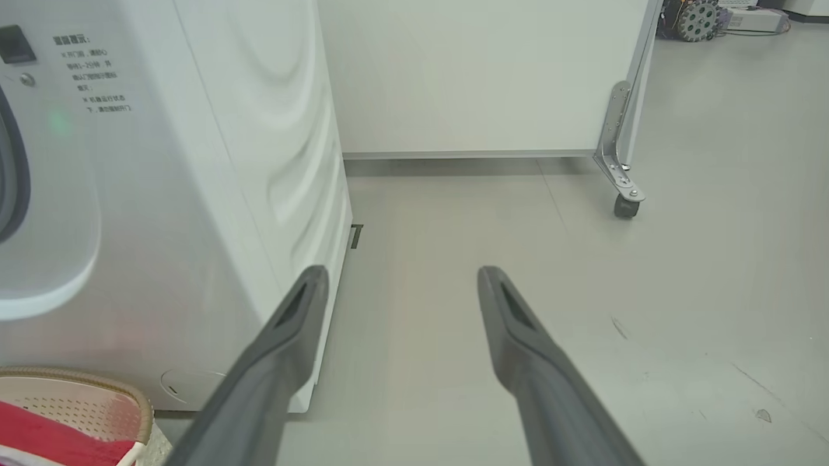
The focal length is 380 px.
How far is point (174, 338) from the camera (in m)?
0.404
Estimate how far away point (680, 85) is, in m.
1.473
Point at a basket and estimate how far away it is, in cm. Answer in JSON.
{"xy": [92, 403], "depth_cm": 45.8}
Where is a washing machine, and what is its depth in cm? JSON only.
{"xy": [120, 80], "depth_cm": 22.9}
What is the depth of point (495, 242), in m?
0.809
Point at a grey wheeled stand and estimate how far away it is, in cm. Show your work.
Location: (607, 152)
Endpoints: (609, 100), (624, 218)
Span in pixels = sqrt((624 - 609)**2 + (218 - 100)**2) = 119 px
Actual span ~ 26.6 cm
Depth = focal length * actual span / span in pixels = 380 * 26.6 / 119 = 84.9 cm
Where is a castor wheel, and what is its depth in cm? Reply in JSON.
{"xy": [624, 208], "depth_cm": 80.7}
